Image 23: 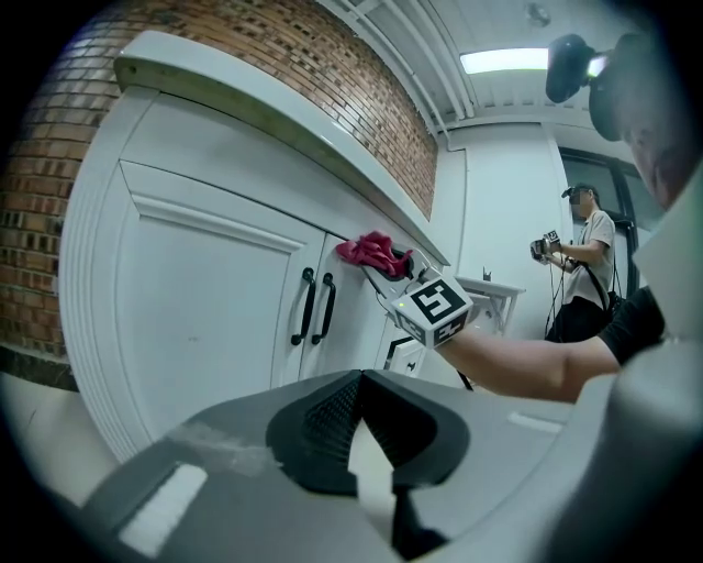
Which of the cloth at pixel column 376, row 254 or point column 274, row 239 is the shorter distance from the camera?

Point column 274, row 239.

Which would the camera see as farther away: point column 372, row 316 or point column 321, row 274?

Point column 372, row 316.

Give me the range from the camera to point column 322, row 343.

About 28.6 cm.

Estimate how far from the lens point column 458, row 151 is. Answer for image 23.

About 146.2 cm.

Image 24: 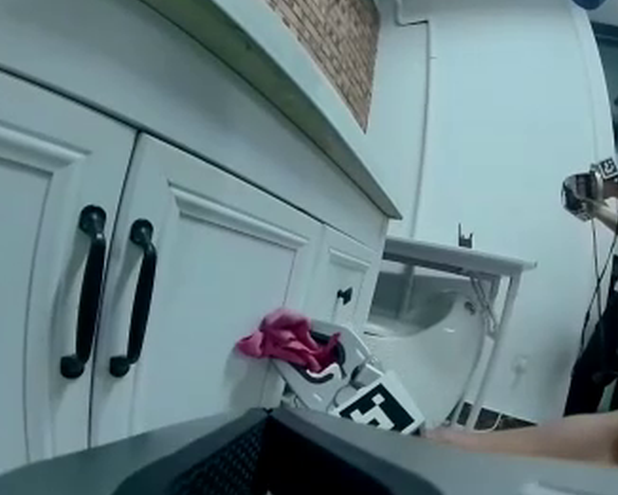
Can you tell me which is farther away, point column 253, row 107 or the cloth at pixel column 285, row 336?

The cloth at pixel column 285, row 336.

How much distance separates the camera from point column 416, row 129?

About 163.7 cm.

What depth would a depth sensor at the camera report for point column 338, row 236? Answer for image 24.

About 48.4 cm.

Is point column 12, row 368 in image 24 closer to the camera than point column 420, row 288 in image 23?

Yes.

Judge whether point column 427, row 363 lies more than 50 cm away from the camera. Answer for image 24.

Yes.

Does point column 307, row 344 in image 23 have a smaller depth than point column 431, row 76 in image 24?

Yes.

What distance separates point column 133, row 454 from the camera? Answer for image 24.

About 5.8 cm.

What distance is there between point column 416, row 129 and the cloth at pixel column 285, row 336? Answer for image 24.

About 168.2 cm.

